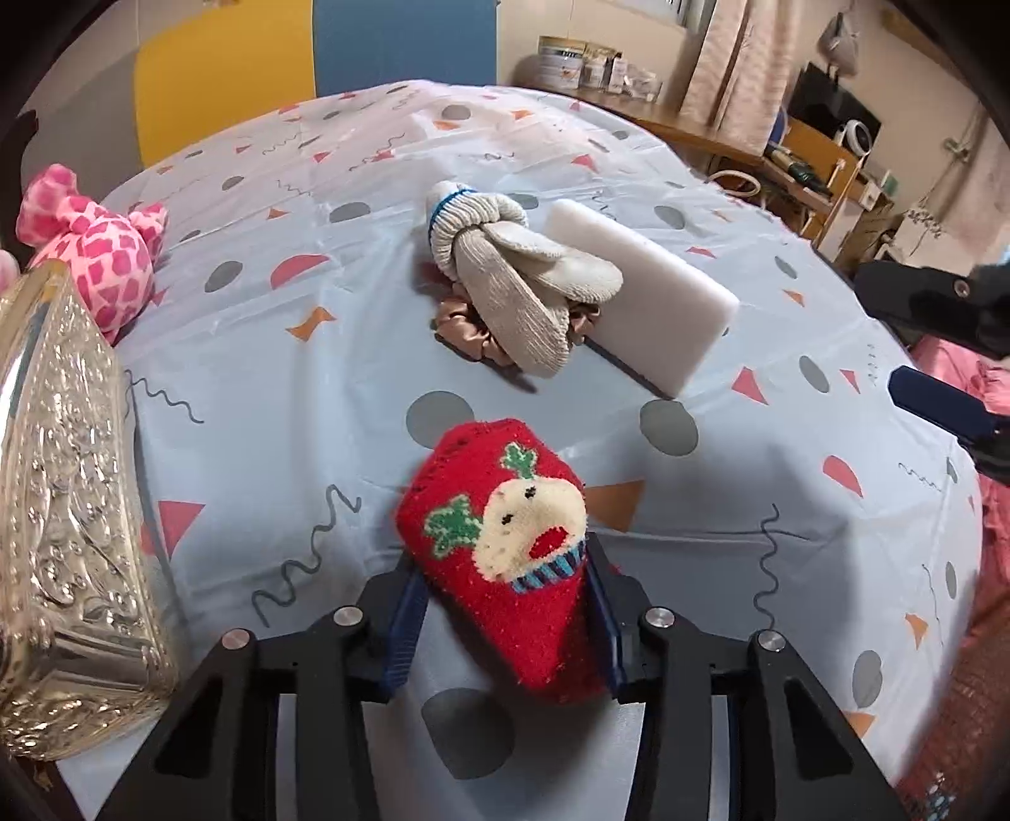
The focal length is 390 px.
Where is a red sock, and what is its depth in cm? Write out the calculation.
Pixel: (492, 514)
Opposite edges: (466, 611), (584, 507)
Apparent size = √((584 - 466)² + (611 - 507)²) = 157 px
Actual size ≈ 4.2 cm
Depth = focal length · actual size / apparent size = 390 · 4.2 / 157 = 10.4 cm
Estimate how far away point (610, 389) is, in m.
0.173
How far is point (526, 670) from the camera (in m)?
0.087
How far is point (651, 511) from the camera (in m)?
0.142
